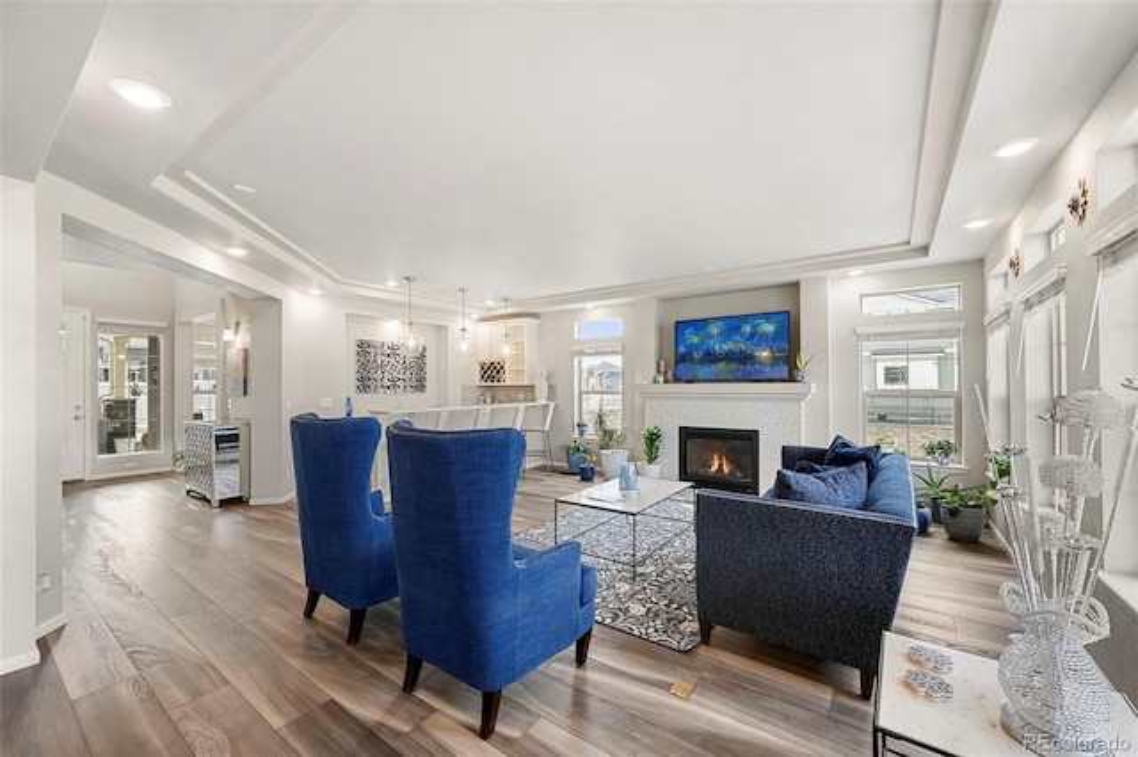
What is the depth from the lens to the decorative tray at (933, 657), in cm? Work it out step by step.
Edges: (907, 650), (953, 667)
Real size across the line of sight ≈ 15.8 cm
Size in the image = sqrt((953 - 907)^2 + (667 - 650)^2) = 49 px
Focal length ≈ 490 px
Distance from the camera = focal length * real size / size in the image = 490 * 15.8 / 49 = 158.0 cm
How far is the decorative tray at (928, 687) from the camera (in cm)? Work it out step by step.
Edges: (902, 676), (953, 694)
Real size across the line of sight ≈ 16.0 cm
Size in the image = sqrt((953 - 902)^2 + (694 - 676)^2) = 54 px
Distance from the camera = focal length * real size / size in the image = 490 * 16.0 / 54 = 145.2 cm
